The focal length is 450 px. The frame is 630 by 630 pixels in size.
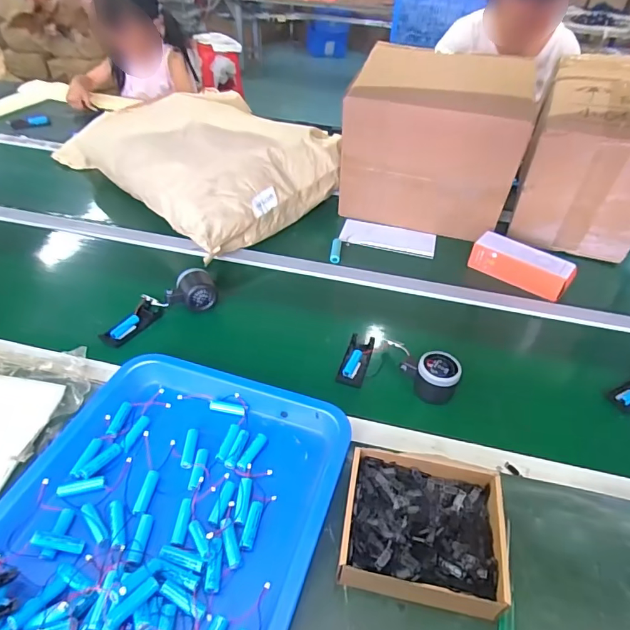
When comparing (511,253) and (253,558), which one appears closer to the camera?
(253,558)

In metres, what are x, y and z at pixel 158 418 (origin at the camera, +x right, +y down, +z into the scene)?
(-0.204, 0.134, 0.590)

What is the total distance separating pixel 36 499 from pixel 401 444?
42.7 centimetres

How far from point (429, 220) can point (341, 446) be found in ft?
1.970

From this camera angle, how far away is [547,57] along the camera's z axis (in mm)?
1257

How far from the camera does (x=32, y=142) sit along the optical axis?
3.892ft

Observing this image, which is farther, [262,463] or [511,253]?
[511,253]

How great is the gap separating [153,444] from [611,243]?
93.1 centimetres

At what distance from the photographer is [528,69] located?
90.1 centimetres

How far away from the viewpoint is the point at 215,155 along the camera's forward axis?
2.853 feet

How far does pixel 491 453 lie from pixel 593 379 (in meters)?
0.617

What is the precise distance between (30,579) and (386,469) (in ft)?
1.253

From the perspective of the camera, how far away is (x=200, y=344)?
773 millimetres

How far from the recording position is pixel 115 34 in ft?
4.207

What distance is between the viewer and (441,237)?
98.6 cm

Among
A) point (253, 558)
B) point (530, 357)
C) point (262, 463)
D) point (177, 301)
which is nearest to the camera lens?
point (253, 558)

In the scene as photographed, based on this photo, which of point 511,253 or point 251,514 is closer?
point 251,514

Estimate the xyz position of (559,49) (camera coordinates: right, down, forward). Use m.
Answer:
(0.675, -0.734, 1.256)

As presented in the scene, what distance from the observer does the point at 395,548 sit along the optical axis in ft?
1.517

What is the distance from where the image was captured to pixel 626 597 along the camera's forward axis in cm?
47.0

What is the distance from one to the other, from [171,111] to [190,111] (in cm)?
4.1

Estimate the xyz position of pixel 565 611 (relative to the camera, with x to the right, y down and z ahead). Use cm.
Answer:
(25.2, 29.8, 45.8)

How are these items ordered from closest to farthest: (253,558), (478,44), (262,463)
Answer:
(253,558) → (262,463) → (478,44)
